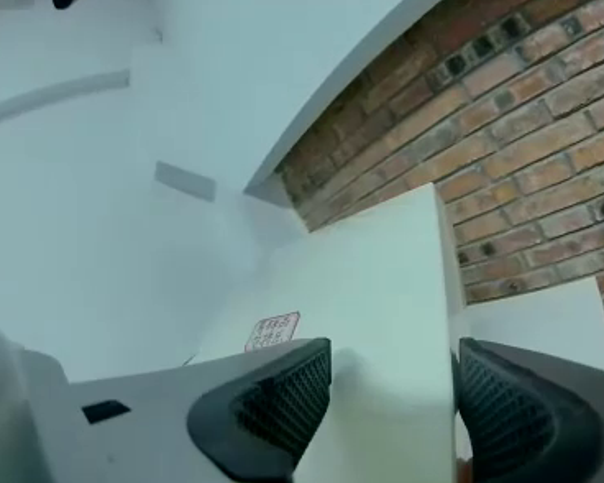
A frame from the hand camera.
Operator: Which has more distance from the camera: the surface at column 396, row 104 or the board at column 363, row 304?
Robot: surface at column 396, row 104
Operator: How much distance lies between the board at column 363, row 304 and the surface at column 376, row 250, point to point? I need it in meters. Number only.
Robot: 0.039
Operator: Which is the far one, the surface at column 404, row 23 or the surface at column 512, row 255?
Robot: surface at column 512, row 255
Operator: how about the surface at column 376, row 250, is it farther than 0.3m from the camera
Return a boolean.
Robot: false
